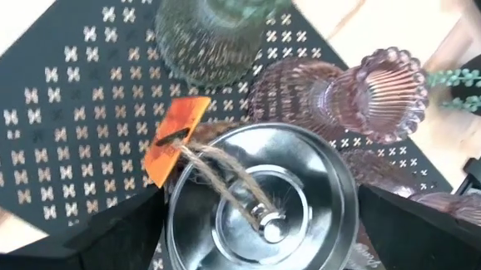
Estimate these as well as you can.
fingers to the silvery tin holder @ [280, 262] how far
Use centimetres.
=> 2.5 cm
